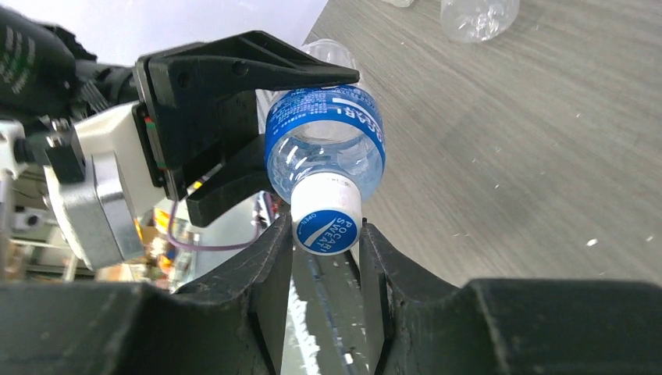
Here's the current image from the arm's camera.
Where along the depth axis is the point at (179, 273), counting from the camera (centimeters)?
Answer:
83.0 centimeters.
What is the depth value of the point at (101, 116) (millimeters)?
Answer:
164 millimeters.
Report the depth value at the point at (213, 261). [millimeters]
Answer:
729 millimeters.
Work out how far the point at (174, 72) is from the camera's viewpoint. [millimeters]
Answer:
157 millimeters.
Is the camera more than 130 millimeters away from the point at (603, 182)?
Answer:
Yes.
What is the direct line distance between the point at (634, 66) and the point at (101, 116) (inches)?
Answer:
13.2 inches.
